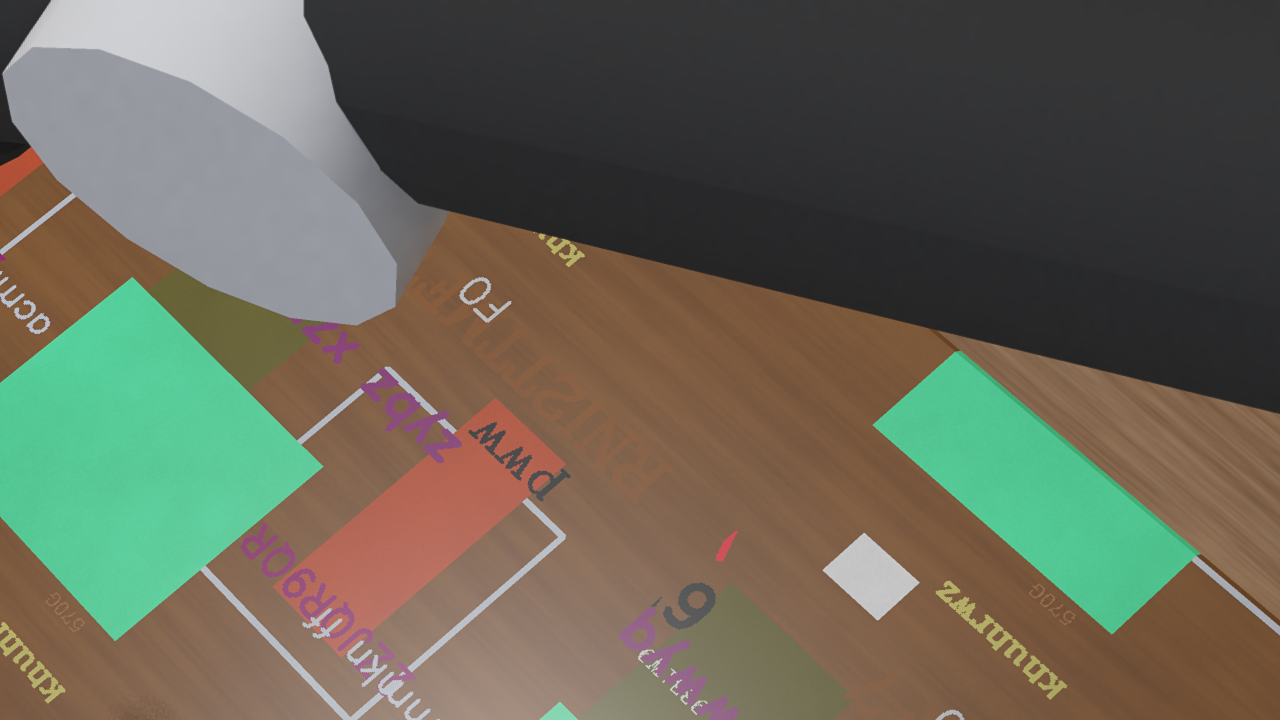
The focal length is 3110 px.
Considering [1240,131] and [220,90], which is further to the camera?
[220,90]

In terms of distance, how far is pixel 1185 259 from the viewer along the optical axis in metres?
0.382

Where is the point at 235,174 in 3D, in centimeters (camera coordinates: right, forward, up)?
(-6.5, 50.3, 3.0)

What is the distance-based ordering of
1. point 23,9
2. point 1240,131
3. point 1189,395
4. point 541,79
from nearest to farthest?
point 1240,131 → point 541,79 → point 23,9 → point 1189,395

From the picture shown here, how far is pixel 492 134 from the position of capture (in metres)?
0.465

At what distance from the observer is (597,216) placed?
461mm

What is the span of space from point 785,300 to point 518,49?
43.0 centimetres

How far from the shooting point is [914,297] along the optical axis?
422mm

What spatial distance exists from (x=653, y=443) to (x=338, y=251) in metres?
0.361

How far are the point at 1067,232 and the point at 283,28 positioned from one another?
150 millimetres

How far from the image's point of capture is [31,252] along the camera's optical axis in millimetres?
923

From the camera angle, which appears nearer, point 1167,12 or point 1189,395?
point 1167,12

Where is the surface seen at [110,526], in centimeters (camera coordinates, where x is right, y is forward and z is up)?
(-14.9, 87.4, -4.7)

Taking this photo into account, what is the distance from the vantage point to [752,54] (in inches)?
16.86

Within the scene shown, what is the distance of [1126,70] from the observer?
388mm

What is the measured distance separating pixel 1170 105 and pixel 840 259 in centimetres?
6.1

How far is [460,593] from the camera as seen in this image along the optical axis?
0.850 metres

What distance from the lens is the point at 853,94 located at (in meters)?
0.415

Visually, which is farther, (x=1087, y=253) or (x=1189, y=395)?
(x=1189, y=395)

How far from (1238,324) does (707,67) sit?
9.0cm

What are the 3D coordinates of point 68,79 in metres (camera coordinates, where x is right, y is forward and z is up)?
(-0.092, 0.501, 0.045)

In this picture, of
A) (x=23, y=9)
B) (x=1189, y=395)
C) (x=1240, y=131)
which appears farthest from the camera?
(x=1189, y=395)
